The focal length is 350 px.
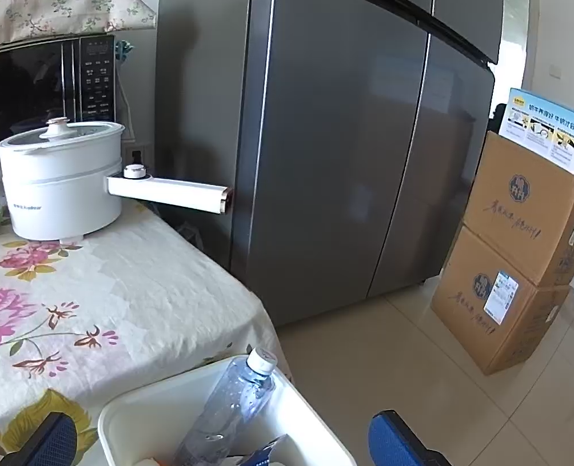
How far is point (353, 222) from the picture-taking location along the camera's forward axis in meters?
0.79

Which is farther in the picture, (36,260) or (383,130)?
(383,130)

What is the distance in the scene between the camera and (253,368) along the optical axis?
1.200 feet

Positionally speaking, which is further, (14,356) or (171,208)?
(171,208)

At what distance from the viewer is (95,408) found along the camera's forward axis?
0.29 m

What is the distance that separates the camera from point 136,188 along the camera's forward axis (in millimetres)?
515

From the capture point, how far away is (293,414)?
0.38m

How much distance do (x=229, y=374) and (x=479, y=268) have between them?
0.82 m

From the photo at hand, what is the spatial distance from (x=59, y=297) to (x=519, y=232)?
3.295 ft

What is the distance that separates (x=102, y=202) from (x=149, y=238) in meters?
0.10

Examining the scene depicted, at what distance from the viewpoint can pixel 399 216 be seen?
0.89 m

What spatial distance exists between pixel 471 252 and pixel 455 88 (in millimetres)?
461

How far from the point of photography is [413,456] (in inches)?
2.98

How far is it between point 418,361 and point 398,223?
1.186 feet

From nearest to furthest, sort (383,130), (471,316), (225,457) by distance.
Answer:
(225,457)
(383,130)
(471,316)

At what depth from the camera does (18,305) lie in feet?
1.15

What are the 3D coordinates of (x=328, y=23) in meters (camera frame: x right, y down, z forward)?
(0.087, -0.368, 0.533)

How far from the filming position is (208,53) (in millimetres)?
659

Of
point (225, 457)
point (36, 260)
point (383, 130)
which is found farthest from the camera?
point (383, 130)

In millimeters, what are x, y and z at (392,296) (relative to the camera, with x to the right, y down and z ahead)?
(342, 189, 1088)

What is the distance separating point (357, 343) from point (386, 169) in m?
0.43

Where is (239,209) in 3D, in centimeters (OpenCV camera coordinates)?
(-8.8, -4.4, 65.9)

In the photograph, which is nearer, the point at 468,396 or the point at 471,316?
the point at 468,396
